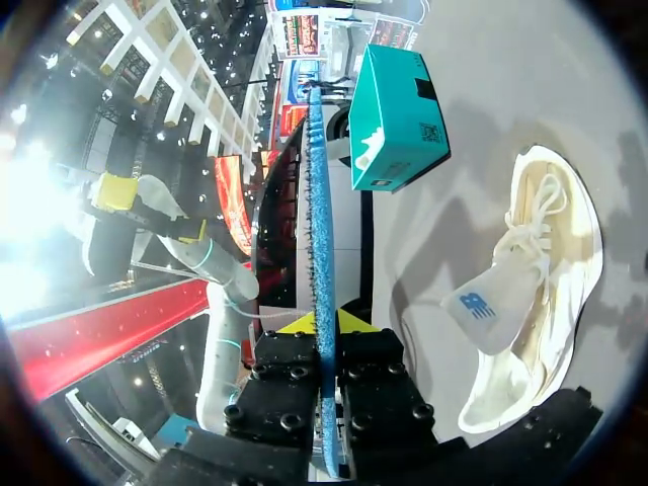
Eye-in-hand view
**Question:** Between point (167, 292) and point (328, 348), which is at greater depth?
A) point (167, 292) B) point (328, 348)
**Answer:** A)

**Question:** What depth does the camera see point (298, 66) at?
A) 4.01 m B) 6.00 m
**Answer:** B)

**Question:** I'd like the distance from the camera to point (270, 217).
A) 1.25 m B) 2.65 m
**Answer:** B)

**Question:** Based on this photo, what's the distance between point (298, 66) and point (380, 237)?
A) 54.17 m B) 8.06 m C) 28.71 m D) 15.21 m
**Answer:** B)

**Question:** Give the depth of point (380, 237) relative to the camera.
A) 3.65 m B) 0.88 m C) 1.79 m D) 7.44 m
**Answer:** B)

